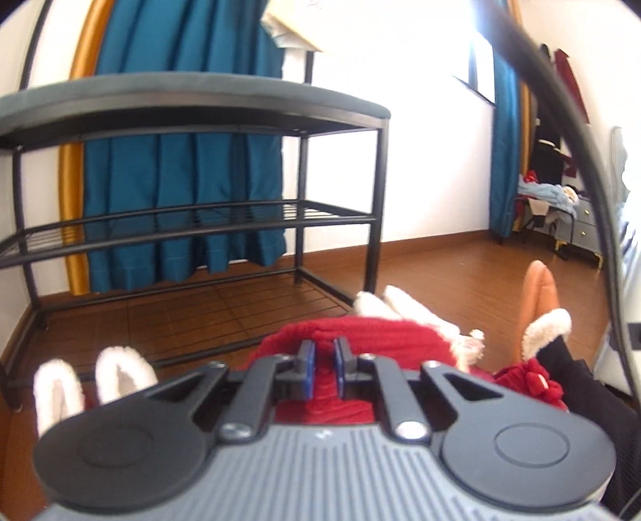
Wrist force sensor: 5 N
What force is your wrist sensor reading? 5 N
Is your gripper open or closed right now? It is open.
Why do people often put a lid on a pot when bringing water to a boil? A lid traps heat and steam, so the water boils sooner.
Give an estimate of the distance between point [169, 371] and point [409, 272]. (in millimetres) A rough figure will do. 869 millimetres
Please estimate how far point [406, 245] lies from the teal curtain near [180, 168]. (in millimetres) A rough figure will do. 981 millimetres
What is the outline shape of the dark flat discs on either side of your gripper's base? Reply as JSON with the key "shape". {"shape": "round"}
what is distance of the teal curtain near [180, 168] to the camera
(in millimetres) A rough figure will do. 619 millimetres
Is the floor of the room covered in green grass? No, it isn't.
